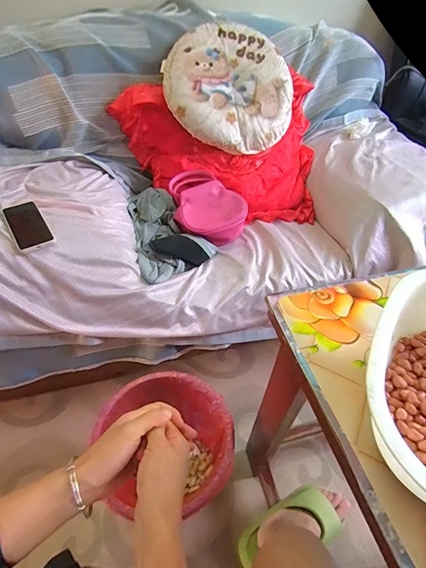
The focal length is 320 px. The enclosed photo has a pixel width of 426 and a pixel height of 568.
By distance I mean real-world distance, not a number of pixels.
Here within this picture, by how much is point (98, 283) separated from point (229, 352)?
1.778 feet

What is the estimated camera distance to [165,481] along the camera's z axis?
32.9 centimetres

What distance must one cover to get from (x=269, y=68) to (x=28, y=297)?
2.891ft

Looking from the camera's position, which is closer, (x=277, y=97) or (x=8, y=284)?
(x=8, y=284)

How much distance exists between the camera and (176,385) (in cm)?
75.1

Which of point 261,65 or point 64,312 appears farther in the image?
point 261,65

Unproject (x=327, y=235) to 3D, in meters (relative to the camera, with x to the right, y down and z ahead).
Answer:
(0.335, -0.143, 0.939)

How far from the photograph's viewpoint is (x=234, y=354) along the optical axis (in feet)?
3.544

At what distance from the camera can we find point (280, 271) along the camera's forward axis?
83.5 cm

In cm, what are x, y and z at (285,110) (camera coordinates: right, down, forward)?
(21.4, -51.4, 95.2)

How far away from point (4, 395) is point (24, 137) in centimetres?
75.9

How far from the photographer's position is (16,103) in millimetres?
913

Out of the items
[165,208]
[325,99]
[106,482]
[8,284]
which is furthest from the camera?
[325,99]

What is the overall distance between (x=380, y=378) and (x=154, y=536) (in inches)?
9.87

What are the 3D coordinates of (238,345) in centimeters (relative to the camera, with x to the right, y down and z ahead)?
(8.8, 20.8, 109.1)

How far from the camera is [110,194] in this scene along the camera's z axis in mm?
893

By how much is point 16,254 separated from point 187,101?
0.607 meters

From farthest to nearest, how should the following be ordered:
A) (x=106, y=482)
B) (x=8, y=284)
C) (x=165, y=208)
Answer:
(x=165, y=208) → (x=8, y=284) → (x=106, y=482)

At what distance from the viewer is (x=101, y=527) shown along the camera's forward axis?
77.0 centimetres

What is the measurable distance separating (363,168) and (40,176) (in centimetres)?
91.4

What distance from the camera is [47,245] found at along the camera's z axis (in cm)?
69.8

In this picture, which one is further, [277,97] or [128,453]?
[277,97]

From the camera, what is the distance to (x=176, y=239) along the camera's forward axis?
0.851m
